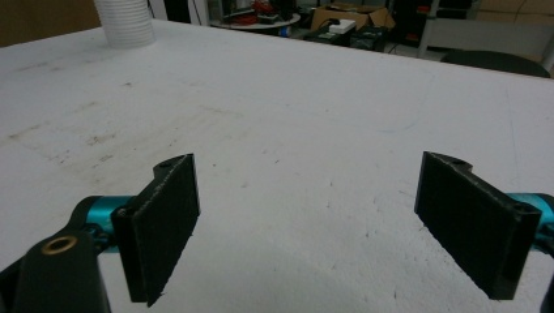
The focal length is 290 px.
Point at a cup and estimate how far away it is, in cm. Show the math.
Location: (123, 14)
Endpoints: (102, 26), (149, 17)
Span in pixels = √((149 − 102)² + (26 − 17)²) = 48 px
Actual span ≈ 6.9 cm
Depth = focal length × actual span ÷ span in pixels = 290 × 6.9 ÷ 48 = 41.7 cm
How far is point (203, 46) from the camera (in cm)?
43.2
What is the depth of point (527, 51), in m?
1.445
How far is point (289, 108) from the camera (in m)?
0.267
